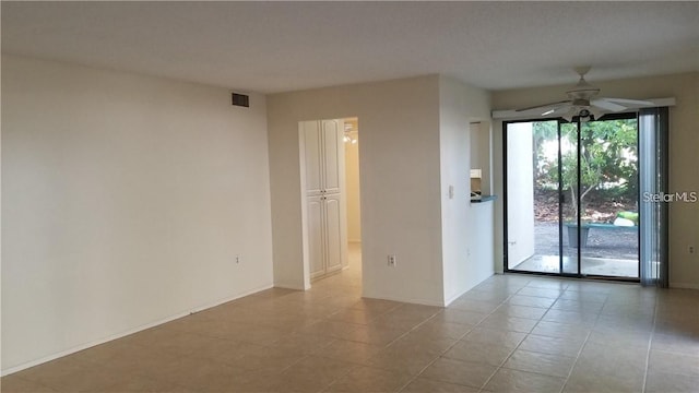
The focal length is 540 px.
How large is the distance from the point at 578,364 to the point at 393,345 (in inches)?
54.1

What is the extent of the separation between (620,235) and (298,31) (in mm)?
4898

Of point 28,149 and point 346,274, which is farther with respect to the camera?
point 346,274

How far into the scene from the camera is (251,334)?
477 cm

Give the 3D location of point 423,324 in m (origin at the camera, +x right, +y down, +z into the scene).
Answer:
(0.67, 1.16, 4.91)

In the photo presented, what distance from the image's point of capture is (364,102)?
582cm

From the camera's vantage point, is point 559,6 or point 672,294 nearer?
point 559,6

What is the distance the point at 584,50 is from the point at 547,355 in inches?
96.9

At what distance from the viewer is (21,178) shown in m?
4.07

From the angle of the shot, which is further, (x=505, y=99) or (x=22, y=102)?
(x=505, y=99)

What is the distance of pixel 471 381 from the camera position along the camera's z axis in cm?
363

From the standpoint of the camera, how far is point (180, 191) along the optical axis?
540cm

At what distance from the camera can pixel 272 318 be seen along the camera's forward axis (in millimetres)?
5266

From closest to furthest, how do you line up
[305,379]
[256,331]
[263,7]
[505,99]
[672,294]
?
[263,7], [305,379], [256,331], [672,294], [505,99]

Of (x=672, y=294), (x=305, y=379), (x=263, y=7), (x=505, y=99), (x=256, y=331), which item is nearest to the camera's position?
(x=263, y=7)

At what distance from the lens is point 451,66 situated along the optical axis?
4961 millimetres

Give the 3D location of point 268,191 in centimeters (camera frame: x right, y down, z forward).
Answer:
(-98, -6, 657)

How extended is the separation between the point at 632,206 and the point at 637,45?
8.83ft

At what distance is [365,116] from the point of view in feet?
19.1

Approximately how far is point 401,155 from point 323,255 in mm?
2087

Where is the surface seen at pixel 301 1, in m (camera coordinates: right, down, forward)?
(-0.26, -1.05, 2.93)

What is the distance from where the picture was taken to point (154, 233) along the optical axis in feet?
16.8

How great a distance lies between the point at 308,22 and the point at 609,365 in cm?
312
